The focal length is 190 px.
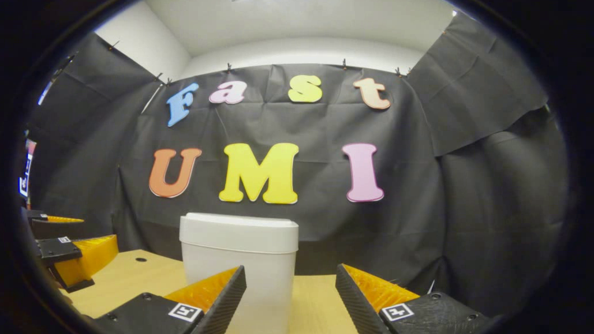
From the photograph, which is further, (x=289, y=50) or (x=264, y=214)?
(x=289, y=50)

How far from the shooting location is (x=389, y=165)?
76.4cm

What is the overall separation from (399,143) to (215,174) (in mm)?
889

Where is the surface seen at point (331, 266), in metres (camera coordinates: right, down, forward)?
(0.147, 0.468, 0.657)

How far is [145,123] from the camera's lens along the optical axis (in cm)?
91.5

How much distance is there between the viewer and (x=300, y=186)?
0.774 meters

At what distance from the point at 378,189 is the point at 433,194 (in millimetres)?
302

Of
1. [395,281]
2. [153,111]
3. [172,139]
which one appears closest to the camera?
[395,281]

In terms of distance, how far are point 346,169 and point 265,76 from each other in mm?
822

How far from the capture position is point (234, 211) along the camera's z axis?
0.749 metres

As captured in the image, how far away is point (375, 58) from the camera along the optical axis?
1.102 metres

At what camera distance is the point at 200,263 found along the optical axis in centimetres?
22.0

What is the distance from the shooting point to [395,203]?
71.1 centimetres

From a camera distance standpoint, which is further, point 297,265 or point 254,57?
point 254,57

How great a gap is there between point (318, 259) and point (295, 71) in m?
1.187

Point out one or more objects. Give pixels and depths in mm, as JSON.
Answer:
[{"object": "bin", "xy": [264, 274], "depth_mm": 232}]

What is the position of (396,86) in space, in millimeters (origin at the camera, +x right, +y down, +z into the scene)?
(599, -576, 900)

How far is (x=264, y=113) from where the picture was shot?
91.7cm
